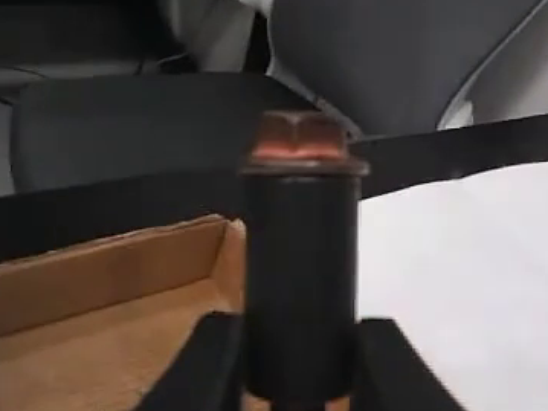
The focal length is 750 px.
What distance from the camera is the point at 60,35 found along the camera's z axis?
197.2 cm

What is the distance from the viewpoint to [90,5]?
2.12m

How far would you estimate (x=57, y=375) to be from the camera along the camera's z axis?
13.76 inches

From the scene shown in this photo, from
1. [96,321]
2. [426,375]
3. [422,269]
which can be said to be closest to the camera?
[426,375]

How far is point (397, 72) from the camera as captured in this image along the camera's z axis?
36.15 inches

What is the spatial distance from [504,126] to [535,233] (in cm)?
13.5

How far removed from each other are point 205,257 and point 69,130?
2.169 feet

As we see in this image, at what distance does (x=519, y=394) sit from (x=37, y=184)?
68.8cm

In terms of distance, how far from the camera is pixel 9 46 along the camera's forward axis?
6.205 ft

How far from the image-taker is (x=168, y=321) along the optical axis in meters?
0.38

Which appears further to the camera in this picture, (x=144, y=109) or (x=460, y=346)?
(x=144, y=109)

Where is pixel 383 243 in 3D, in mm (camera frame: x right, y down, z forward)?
(68, 23, 464)

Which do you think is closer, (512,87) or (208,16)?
(512,87)

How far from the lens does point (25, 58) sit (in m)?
1.86

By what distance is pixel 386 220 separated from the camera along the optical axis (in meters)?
0.48

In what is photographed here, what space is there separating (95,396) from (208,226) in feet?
0.32

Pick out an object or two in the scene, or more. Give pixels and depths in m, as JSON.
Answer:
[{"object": "black strip", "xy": [533, 141], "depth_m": 0.599}, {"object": "copper held bolt", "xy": [301, 141], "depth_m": 0.114}, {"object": "black held sleeve", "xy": [296, 278], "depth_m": 0.111}]

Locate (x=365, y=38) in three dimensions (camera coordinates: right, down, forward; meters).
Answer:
(0.120, -0.218, 0.972)
